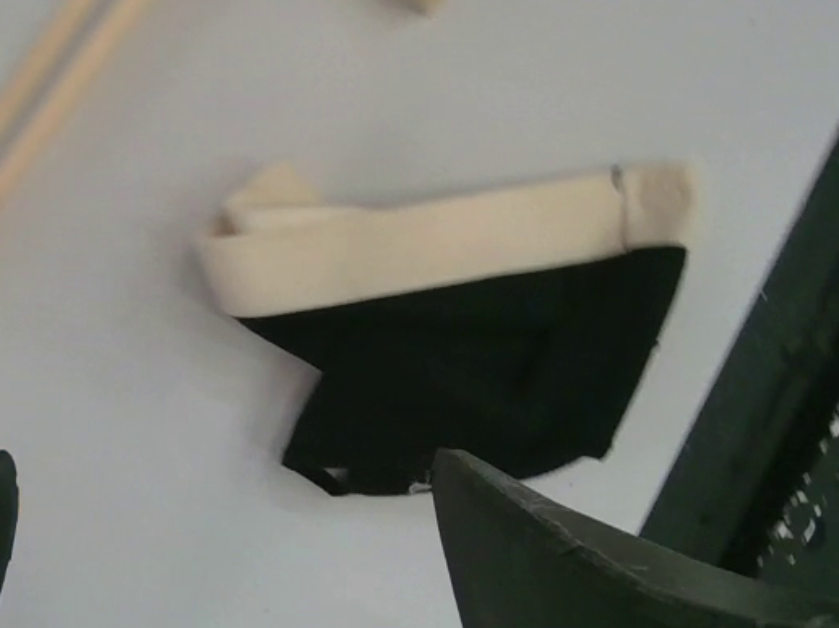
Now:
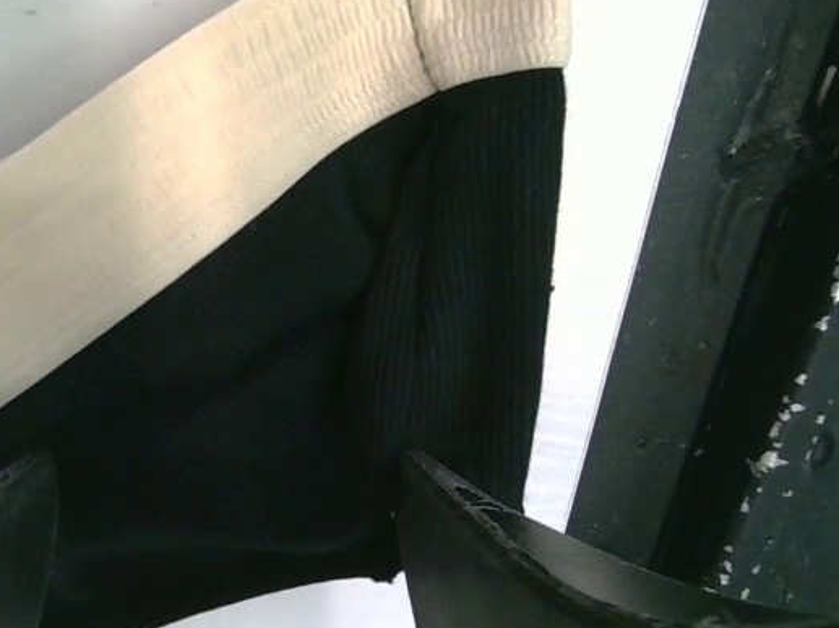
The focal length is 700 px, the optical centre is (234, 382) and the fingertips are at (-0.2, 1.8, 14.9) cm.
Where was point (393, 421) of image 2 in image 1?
[553, 384]
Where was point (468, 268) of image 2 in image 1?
[612, 326]
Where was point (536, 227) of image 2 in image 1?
[653, 316]
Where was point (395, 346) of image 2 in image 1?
[564, 351]
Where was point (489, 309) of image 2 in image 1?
[617, 347]
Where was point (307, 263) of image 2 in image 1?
[535, 299]
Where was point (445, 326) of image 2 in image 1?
[592, 349]
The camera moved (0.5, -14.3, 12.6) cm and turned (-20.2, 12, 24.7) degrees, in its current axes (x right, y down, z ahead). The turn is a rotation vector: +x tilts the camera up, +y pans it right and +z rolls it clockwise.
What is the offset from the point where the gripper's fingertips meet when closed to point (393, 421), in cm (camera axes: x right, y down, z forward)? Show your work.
In image 1: (553, 384)
Lens distortion: small
With the camera's turn undone = (553, 384) rotated by (20.2, -12, -24.7) degrees = (331, 32)
Shift in y = 32 - 421 = -389 px
Pixels from centre = 32 - 382 = -350 px
Depth = (focal length × move down - pixels from centre × move ahead) / shift = (700 × (-14.3) - (-350) × 12.6) / (-389) = (-10010 - (-4410)) / (-389) = -5600 / (-389) = 14.4 cm
Right of the camera = (x - centre x) × depth / focal length = (393 - 234) × 14.4 / 700 = 3.3 cm
Down from the camera = (y - centre y) × depth / focal length = (421 - 382) × 14.4 / 700 = 0.8 cm
Offset = (right, down, depth) - fingertips = (3.3, 0.8, 14.4) - (-0.2, 1.8, 14.9) = (3.5, -1.0, -0.5) cm
Would closing now pinch that exact spot? maybe
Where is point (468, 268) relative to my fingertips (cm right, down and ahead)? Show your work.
In image 1: (612, 326)
Lens distortion: small
With the camera's turn undone = (612, 326) rotated by (20.2, -12, -24.7) degrees = (365, -54)
Shift in y = -54 - 268 = -322 px
Pixels from centre = -54 - 382 = -436 px
Depth = (focal length × move down - pixels from centre × move ahead) / shift = (700 × (-14.3) - (-436) × 12.6) / (-322) = (-10010 - (-5493.6)) / (-322) = -4516.4 / (-322) = 14.0 cm
Right of the camera = (x - centre x) × depth / focal length = (468 - 234) × 14.0 / 700 = 4.7 cm
Down from the camera = (y - centre y) × depth / focal length = (268 - 382) × 14.0 / 700 = -2.3 cm
Offset = (right, down, depth) - fingertips = (4.7, -2.3, 14.0) - (-0.2, 1.8, 14.9) = (4.9, -4.1, -0.9) cm
Would closing now pinch that exact spot? no
